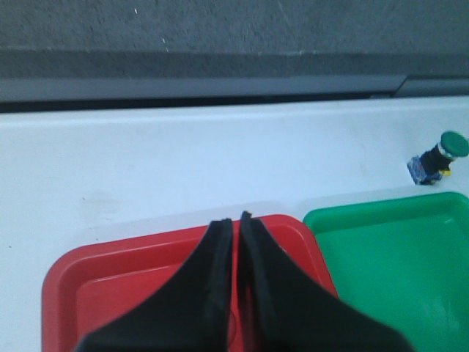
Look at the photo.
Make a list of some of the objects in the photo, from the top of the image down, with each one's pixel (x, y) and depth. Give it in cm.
1. small bottle with green cap: [429, 168]; 48.0 cm
2. green plastic bin: [404, 263]; 42.5 cm
3. red plastic bin: [89, 287]; 33.4 cm

